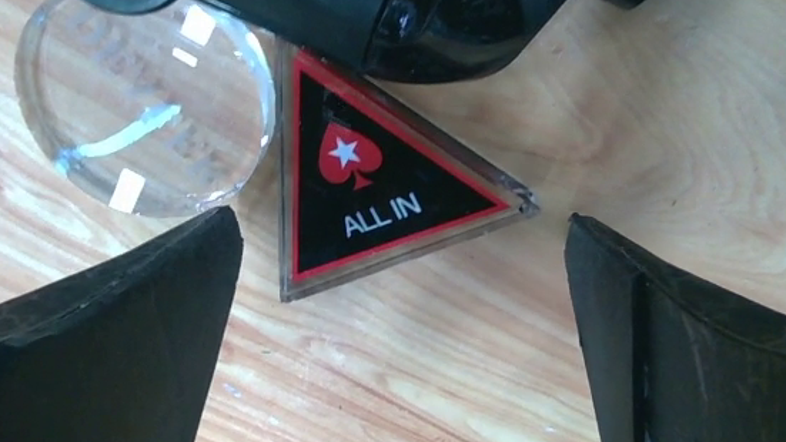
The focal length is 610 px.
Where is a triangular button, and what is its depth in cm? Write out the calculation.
Pixel: (394, 194)
Endpoints: (281, 174), (503, 172)
Size in pixels = √((503 − 281)² + (174 − 172)²) = 222 px
True size ≈ 5.2 cm
Distance from the camera = focal length × true size / size in pixels = 610 × 5.2 / 222 = 14.3 cm
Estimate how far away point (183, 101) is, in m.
0.143
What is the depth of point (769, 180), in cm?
14.1
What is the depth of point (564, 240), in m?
0.152
